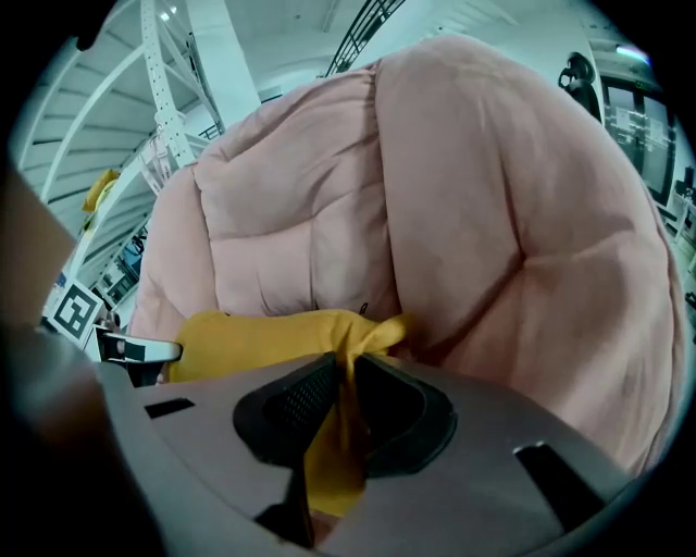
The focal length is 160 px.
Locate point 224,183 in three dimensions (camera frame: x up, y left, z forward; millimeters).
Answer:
(151, 201, 208)

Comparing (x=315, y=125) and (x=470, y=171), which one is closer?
(x=470, y=171)

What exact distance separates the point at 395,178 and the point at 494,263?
11.9 cm

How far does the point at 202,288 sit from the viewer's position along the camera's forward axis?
10.22 inches

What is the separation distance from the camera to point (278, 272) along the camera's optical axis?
0.770 feet

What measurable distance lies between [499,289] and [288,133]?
0.880ft

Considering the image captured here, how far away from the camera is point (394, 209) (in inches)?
6.01

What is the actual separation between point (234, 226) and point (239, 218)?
2.3cm

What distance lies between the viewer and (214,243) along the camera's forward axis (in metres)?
0.26

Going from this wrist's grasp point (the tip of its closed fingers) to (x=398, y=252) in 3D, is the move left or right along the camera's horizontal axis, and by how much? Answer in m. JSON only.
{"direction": "right", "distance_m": 0.055}

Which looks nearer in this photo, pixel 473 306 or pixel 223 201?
pixel 473 306

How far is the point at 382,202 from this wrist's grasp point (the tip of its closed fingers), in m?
0.16

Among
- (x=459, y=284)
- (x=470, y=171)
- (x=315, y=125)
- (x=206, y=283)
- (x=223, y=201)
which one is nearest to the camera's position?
(x=470, y=171)

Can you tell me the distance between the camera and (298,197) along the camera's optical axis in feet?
0.66

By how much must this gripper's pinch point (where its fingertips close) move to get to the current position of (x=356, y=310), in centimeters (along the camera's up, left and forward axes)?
(1.4, -1.6, 7.8)

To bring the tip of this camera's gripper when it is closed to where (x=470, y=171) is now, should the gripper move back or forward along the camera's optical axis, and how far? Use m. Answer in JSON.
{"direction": "back", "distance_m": 0.032}

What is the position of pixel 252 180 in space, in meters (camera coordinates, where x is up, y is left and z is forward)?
(0.138, 0.137, 0.197)

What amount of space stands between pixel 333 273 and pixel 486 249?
5.92 inches

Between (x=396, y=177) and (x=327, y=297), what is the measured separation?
0.15m

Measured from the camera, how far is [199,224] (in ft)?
0.84

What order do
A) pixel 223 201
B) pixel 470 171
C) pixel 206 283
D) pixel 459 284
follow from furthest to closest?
pixel 206 283, pixel 223 201, pixel 459 284, pixel 470 171

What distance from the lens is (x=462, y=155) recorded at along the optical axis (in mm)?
75

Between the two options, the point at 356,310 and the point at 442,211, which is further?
the point at 356,310

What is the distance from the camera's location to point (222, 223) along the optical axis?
0.792ft

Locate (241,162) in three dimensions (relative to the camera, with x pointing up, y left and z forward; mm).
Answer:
(170, 159, 191)

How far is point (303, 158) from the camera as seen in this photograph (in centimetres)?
17.5

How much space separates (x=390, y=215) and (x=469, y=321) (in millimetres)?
119
